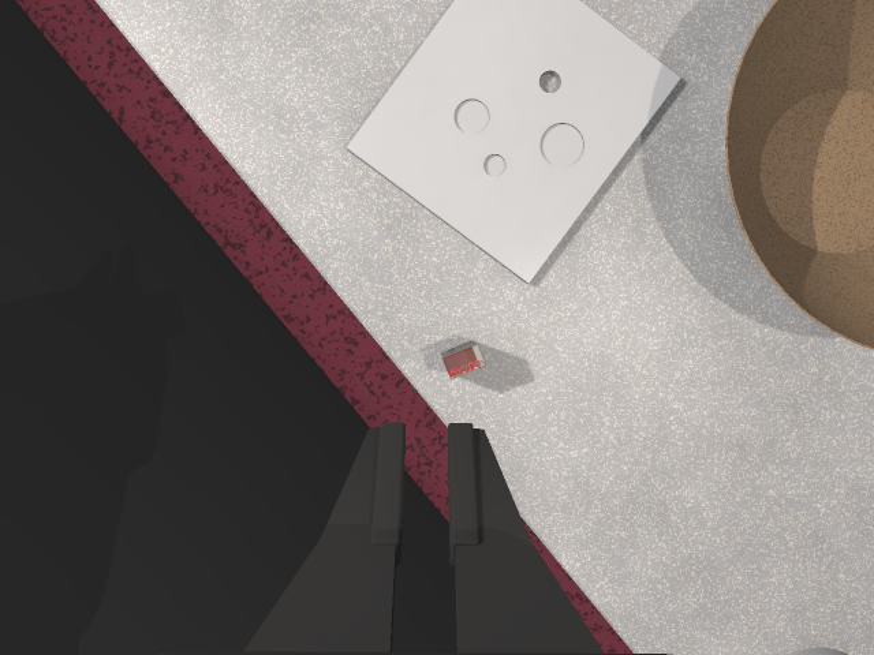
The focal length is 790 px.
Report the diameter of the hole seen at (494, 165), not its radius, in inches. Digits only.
0.6
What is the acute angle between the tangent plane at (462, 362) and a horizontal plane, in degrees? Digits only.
0
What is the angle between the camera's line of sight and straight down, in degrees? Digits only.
3
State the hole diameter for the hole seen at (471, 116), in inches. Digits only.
1.0
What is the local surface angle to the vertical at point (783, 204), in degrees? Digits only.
90
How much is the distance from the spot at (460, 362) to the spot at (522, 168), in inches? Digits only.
5.7
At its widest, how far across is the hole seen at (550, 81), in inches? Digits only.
0.6
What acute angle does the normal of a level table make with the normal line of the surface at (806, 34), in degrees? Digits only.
57
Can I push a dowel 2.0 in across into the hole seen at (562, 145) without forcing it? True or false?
false
